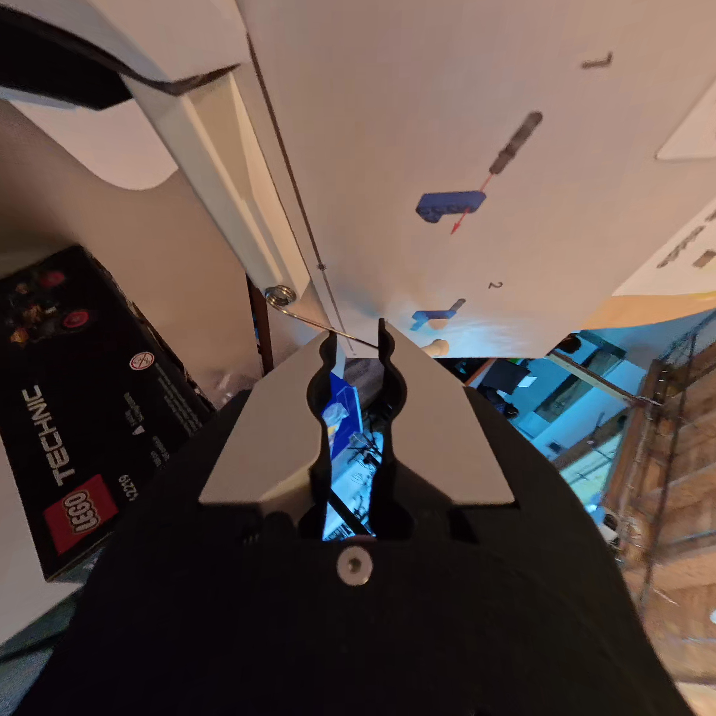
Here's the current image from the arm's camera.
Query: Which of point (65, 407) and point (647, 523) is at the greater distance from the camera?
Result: That would be point (647, 523).
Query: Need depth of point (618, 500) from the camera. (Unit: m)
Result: 4.20 metres or so.
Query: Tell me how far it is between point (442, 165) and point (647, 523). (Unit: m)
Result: roughly 5.95 metres
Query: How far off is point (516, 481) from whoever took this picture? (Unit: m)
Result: I'd say 0.07 metres.
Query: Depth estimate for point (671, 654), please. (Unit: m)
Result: Looks like 2.77 metres.
